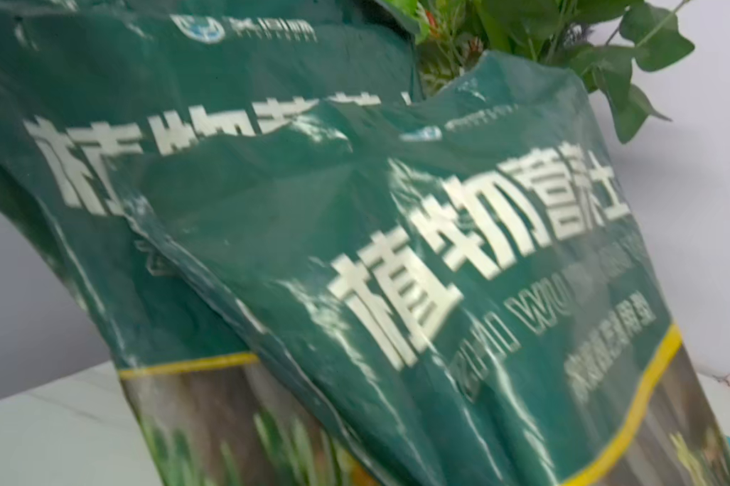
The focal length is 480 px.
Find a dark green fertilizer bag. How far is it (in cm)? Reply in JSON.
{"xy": [416, 252], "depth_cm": 12.7}
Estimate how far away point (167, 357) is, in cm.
12.3
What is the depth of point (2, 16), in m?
0.130
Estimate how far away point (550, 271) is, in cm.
13.9
